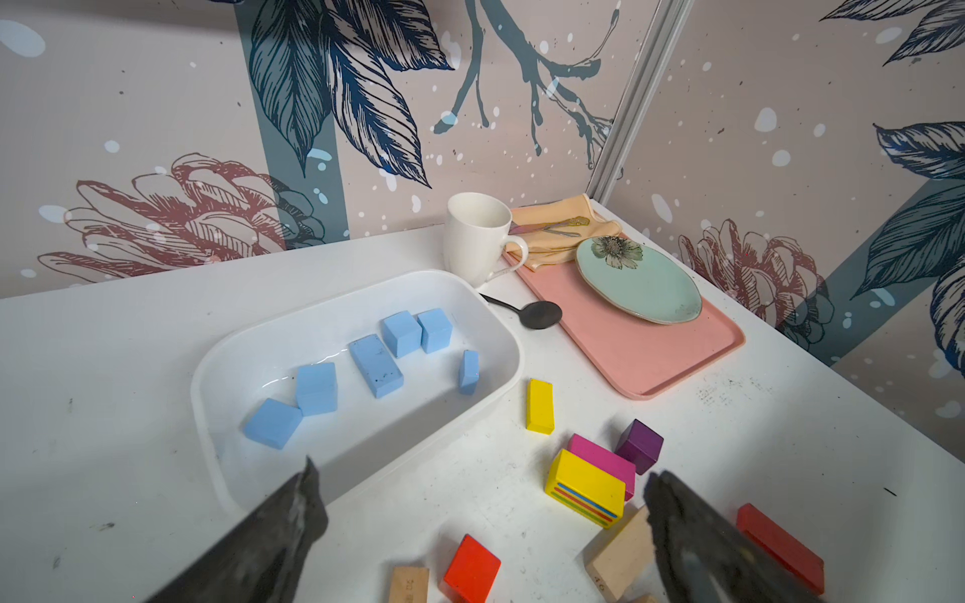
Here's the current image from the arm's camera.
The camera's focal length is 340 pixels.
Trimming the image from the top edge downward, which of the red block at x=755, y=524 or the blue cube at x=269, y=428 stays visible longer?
The red block

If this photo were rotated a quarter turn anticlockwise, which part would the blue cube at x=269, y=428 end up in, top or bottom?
Bottom

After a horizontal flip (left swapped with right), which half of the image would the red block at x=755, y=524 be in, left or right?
Left

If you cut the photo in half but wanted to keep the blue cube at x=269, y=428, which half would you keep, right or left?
Left

